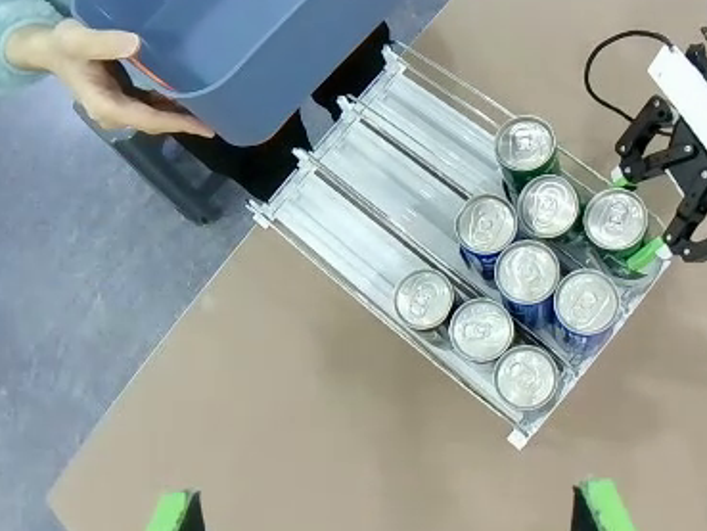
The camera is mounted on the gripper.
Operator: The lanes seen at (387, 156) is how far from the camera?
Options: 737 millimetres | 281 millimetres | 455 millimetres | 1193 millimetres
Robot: 737 millimetres
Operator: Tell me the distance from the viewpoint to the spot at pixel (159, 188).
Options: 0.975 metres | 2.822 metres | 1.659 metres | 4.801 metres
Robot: 1.659 metres
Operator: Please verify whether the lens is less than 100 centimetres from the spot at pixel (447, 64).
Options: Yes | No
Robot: Yes
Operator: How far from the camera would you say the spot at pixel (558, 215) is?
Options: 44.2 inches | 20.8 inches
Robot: 20.8 inches
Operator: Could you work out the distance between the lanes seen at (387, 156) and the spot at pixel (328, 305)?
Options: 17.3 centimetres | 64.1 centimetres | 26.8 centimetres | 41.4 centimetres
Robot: 17.3 centimetres
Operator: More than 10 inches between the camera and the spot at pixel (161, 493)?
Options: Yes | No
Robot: Yes
